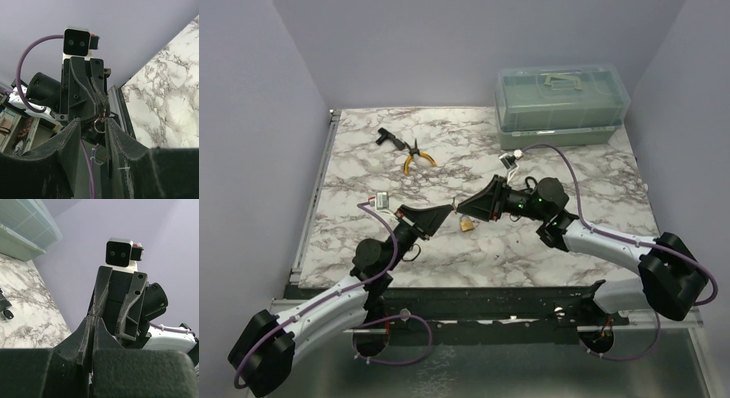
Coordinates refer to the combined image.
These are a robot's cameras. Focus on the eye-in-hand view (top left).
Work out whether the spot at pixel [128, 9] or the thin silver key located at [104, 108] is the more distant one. the spot at pixel [128, 9]
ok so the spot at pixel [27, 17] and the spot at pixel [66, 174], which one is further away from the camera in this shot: the spot at pixel [27, 17]
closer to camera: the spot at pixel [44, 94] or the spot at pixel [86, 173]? the spot at pixel [44, 94]
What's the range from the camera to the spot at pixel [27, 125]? 269.7cm
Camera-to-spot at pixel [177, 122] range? 38.5cm
